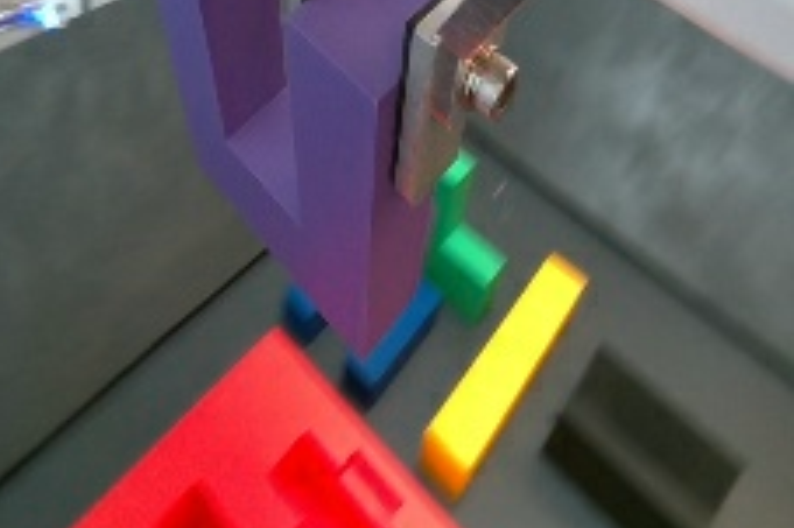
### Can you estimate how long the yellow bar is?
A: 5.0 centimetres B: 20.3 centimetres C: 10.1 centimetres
B

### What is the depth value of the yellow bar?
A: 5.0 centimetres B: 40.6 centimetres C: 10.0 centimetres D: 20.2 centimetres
B

